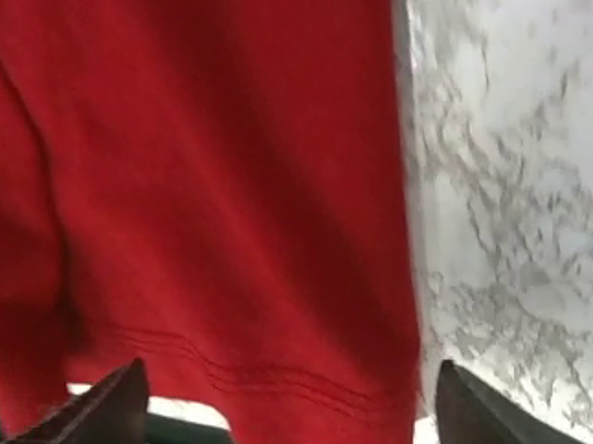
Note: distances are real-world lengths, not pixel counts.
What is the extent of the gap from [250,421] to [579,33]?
11.3 centimetres

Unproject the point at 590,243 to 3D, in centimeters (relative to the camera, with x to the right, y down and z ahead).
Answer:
(5.5, 0.4, 13.5)

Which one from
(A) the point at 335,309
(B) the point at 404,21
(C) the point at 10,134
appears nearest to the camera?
(B) the point at 404,21

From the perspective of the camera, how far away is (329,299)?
6.18 inches

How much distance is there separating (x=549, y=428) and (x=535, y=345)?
0.157 ft

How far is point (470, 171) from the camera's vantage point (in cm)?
13.9

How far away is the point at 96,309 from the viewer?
0.19 meters

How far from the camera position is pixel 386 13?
132 mm

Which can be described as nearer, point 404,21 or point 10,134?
point 404,21

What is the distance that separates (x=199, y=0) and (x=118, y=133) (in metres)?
0.04

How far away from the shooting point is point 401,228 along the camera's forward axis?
0.15 metres

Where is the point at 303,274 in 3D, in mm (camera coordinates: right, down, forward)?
(2, 12, 156)

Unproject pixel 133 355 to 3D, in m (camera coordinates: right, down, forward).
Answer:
(-0.045, 0.037, 0.195)

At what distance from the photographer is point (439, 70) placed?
0.439 ft

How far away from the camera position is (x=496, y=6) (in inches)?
4.90

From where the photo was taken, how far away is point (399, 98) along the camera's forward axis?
5.49 inches

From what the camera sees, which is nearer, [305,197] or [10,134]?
[305,197]

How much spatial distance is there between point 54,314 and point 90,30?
8.0 cm

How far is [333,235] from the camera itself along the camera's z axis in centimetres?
15.2

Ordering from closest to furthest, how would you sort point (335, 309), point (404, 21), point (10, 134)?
1. point (404, 21)
2. point (335, 309)
3. point (10, 134)

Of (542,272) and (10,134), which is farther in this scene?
(10,134)

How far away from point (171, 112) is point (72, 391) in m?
0.10

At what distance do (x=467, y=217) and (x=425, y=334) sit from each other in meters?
0.03
